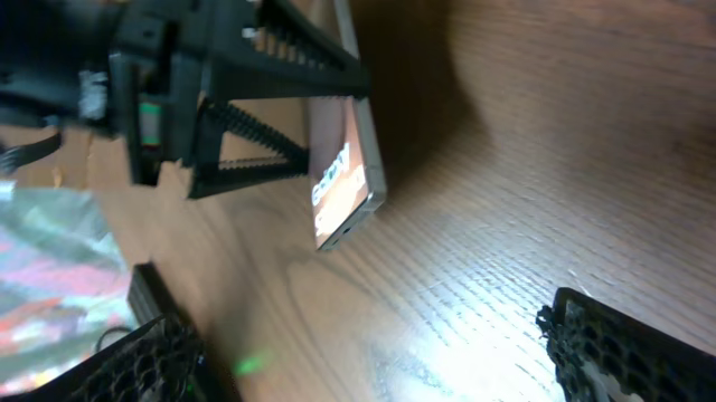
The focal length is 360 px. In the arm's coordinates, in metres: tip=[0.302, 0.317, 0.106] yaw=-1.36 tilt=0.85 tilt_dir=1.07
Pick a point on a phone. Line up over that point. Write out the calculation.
Phone: at (349, 189)
Where the gripper would land: (503, 284)
Offset right in the picture ≈ -0.051 m
Offset up in the picture ≈ 0.046 m
Picture right, in the arm's axes = (cos(yaw), sin(yaw)) = (cos(-1.36), sin(-1.36)) = (0.209, -0.978)
Picture up, in the arm's axes = (-sin(yaw), cos(yaw)) = (0.978, 0.209)
Move = offset right · picture right + offset up · picture up = -0.051 · (0.209, -0.978) + 0.046 · (0.978, 0.209) = (0.034, 0.059) m
New position = tip + move = (0.302, 0.317) + (0.034, 0.059) = (0.336, 0.376) m
Length of the move = √(0.034² + 0.059²) = 0.068 m
Lined up already (within 0.02 m)? 0.068 ≥ 0.02, so no
